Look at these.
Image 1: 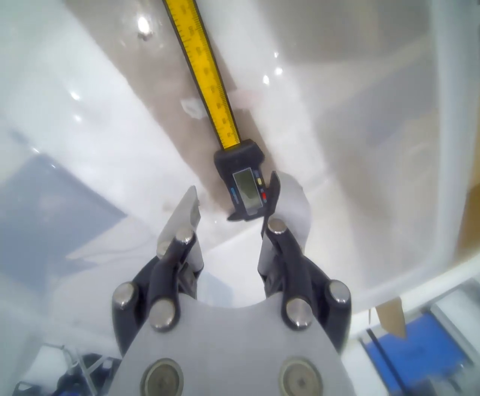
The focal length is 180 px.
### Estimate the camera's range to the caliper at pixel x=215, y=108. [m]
0.114 metres

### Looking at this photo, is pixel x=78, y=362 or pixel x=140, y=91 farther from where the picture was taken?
pixel x=78, y=362

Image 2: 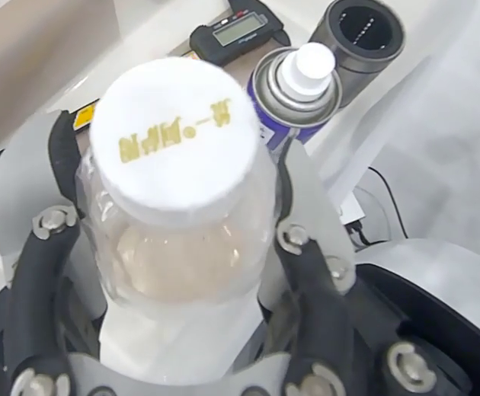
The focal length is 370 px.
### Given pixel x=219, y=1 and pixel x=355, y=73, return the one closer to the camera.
pixel x=355, y=73

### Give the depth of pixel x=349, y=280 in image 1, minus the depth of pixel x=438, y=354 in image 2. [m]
-0.446 metres

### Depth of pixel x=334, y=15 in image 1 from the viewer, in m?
0.099 metres

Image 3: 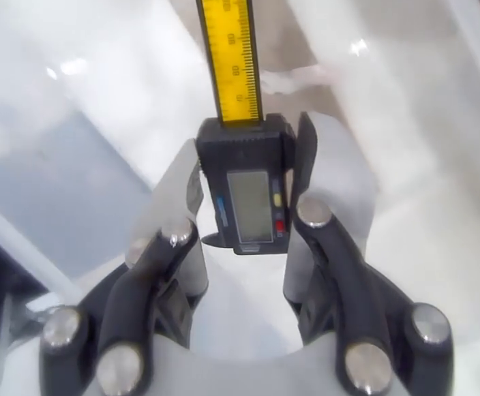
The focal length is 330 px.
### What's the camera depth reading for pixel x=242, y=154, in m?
0.115 metres

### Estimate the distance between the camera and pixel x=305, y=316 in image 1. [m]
0.055 metres

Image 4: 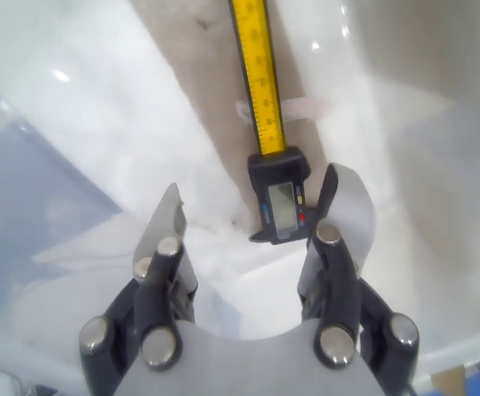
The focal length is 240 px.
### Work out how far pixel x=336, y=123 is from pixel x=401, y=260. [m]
0.107 metres

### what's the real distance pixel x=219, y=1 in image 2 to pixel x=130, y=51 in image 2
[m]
0.091 metres

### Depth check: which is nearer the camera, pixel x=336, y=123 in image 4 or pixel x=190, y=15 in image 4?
pixel x=190, y=15 in image 4

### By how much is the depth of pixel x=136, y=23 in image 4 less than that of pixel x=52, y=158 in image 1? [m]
0.026 metres

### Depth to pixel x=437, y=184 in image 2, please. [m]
1.132 metres

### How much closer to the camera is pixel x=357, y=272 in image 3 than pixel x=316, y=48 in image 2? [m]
0.076 metres

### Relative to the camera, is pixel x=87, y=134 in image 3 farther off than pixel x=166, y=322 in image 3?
yes

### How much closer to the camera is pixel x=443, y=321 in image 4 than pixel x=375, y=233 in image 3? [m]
0.126 metres

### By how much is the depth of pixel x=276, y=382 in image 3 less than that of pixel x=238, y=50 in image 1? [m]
0.044 metres

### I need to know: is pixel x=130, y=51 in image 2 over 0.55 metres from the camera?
no

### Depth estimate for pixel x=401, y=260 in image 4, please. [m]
0.157 metres

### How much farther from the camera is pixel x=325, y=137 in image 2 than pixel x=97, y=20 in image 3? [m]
0.092 metres

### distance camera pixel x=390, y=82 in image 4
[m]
0.118 metres

